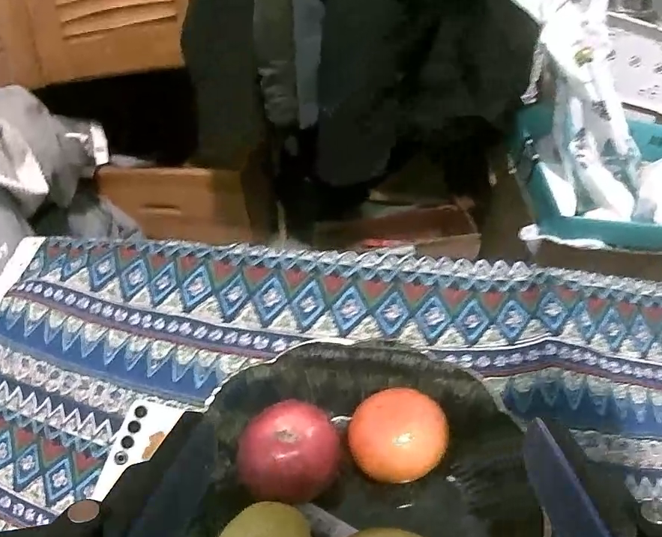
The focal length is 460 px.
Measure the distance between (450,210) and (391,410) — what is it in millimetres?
591

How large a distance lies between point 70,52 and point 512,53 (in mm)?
707

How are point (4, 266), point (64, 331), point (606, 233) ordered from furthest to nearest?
1. point (606, 233)
2. point (4, 266)
3. point (64, 331)

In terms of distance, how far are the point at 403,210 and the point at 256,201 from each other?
0.279 meters

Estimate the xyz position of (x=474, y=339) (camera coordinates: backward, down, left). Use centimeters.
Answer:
(-37.1, 6.0, -12.0)

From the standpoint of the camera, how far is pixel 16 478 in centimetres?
29.1

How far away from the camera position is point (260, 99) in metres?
0.590

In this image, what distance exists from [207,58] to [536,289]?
495 mm

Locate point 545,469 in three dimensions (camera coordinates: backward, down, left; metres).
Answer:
(-0.091, 0.047, -0.049)

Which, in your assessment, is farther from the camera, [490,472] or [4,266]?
[4,266]

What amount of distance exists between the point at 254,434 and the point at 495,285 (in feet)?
0.822

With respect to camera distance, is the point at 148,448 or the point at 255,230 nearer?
the point at 148,448

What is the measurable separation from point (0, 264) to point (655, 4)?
1.150 metres

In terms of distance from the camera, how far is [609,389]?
0.315 meters

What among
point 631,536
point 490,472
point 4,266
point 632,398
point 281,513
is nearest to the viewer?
point 631,536

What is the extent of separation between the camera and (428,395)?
31.2 centimetres

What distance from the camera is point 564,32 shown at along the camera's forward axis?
0.446m

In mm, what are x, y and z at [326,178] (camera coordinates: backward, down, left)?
(-601, -119, 7)

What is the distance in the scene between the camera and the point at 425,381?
1.034 feet

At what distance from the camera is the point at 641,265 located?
534 millimetres

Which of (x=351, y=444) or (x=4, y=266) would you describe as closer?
(x=351, y=444)

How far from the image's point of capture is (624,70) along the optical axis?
0.628 m

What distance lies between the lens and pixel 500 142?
642 millimetres
